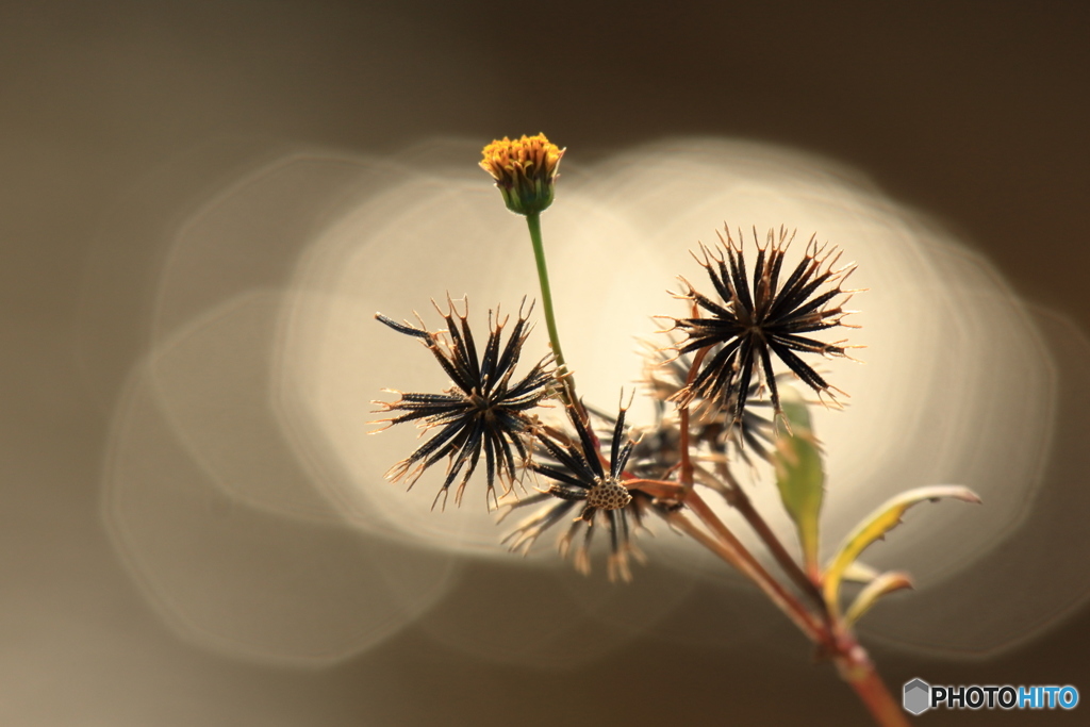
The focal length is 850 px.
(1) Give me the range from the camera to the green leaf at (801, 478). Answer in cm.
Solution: 9 centimetres
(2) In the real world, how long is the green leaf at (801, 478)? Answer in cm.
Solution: 2 centimetres
